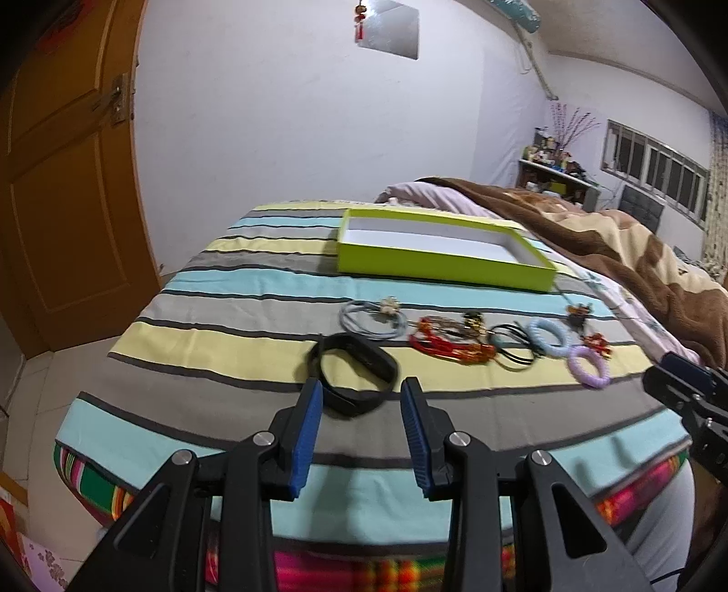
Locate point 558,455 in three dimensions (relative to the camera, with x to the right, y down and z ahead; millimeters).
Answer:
(130, 92, 131)

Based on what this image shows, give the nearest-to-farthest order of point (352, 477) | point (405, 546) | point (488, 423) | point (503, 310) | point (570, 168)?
point (405, 546) → point (352, 477) → point (488, 423) → point (503, 310) → point (570, 168)

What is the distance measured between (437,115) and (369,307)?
1.703 meters

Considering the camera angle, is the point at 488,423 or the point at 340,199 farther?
the point at 340,199

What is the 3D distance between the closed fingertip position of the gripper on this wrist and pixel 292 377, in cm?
7.0

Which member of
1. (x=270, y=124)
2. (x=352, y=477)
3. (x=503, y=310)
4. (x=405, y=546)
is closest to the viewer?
(x=405, y=546)

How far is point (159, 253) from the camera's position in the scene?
42.25 inches

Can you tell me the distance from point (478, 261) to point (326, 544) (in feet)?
0.950

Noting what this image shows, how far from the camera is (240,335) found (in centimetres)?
21.2

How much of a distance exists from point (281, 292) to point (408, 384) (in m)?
0.190

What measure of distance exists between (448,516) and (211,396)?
15.9 centimetres

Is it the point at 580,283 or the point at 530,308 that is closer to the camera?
the point at 530,308

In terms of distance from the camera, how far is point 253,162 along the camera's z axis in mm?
1085

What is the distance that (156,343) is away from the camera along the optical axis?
7.60 inches

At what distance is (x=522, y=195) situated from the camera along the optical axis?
0.927 m

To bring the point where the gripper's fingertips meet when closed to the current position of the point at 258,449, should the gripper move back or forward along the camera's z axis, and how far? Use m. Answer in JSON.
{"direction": "back", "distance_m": 0.059}

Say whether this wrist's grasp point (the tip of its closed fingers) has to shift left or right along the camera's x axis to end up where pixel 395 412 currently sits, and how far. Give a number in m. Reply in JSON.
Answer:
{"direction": "right", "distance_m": 0.022}

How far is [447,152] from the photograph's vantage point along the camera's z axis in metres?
1.554

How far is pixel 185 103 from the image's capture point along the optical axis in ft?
2.471

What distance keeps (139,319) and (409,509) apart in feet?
0.911

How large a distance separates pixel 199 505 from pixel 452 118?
6.525 ft

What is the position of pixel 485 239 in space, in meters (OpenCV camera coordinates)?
(0.206, -0.121, 0.416)

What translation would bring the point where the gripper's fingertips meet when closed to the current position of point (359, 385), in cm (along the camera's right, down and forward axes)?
(0.0, 1.3, 5.1)

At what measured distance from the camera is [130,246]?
72.4cm

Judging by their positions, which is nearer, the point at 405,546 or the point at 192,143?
the point at 405,546

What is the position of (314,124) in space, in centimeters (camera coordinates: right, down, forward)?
(-21.8, -90.2, 110.7)

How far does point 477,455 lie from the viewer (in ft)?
0.222
